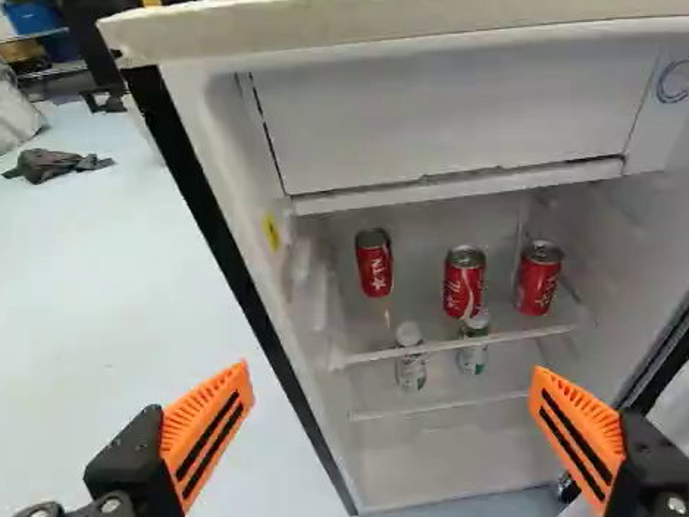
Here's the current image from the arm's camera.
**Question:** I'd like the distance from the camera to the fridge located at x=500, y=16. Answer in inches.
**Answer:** 7.4 in

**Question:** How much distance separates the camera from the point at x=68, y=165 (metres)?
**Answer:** 2.573 m

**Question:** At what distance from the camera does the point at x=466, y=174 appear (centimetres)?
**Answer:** 35.1 cm

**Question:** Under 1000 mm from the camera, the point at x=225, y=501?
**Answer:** Yes

